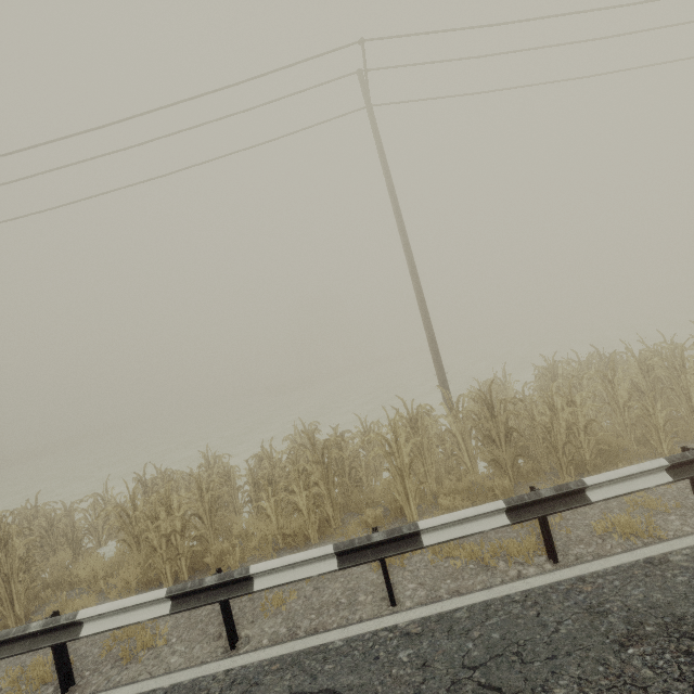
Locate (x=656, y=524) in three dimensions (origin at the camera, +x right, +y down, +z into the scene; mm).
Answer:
(4004, 2293, 4488)

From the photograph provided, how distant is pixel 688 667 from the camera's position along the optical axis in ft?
8.46

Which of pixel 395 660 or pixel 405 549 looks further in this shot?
pixel 405 549

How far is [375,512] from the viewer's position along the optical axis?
626 cm

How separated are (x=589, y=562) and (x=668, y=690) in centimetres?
157

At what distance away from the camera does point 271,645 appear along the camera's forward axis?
155 inches

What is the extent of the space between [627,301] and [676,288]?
842 cm

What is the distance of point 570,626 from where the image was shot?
10.4ft

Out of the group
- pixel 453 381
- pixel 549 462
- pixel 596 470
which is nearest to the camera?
pixel 596 470

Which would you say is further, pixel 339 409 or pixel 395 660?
pixel 339 409

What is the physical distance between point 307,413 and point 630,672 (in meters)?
27.0

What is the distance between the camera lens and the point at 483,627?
3412 mm

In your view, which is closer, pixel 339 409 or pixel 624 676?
pixel 624 676

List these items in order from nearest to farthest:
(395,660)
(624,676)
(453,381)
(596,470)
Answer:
1. (624,676)
2. (395,660)
3. (596,470)
4. (453,381)

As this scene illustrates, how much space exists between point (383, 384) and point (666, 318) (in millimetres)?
25717

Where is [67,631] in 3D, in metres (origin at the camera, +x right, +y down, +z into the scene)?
(-3.21, 3.27, 3.99)

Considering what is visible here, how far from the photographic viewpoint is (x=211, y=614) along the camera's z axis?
16.3 ft

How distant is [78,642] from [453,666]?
5495 mm

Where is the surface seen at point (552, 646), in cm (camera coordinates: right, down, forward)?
(179, 261, 302)

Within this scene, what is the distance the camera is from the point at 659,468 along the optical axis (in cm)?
405

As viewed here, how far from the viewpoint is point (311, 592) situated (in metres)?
4.88
